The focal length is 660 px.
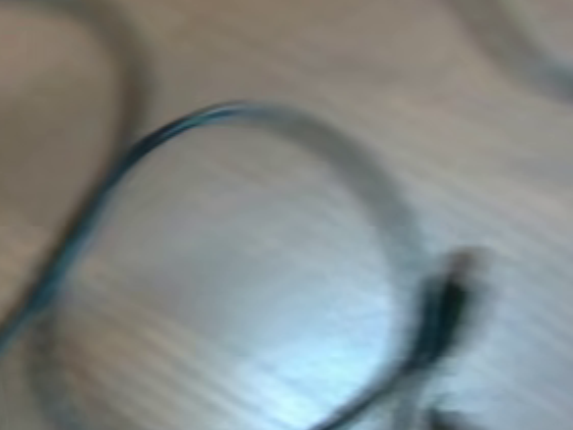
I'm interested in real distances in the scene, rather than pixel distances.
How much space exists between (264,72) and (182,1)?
43 mm

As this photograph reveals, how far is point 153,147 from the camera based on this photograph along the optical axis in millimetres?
246

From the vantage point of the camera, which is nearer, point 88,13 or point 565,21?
point 88,13

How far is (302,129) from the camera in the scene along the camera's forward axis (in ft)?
0.853

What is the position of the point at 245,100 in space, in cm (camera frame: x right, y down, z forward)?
(-1.6, -4.4, 25.6)

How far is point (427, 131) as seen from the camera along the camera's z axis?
27.2cm

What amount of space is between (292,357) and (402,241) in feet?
0.202

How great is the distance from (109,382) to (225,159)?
92 millimetres

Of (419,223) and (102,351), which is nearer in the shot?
(102,351)

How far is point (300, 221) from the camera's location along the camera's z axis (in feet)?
0.834

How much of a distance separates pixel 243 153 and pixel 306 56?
0.048 m

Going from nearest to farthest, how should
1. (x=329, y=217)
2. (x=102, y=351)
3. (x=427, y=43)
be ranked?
(x=102, y=351) → (x=329, y=217) → (x=427, y=43)

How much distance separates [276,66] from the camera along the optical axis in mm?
261

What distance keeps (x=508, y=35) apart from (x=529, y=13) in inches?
0.56

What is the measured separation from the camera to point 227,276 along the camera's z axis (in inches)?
9.63

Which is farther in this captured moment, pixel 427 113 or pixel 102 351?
pixel 427 113

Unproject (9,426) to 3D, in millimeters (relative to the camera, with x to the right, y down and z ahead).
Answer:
(-96, 74, 220)

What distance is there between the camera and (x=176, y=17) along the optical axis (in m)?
0.255

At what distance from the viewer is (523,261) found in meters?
0.272

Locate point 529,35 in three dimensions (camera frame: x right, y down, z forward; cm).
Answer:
(9.9, -7.5, 28.9)

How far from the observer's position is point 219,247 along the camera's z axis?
246 mm

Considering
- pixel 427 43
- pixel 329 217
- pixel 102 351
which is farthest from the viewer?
pixel 427 43

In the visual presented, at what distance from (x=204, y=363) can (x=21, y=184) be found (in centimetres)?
9.3
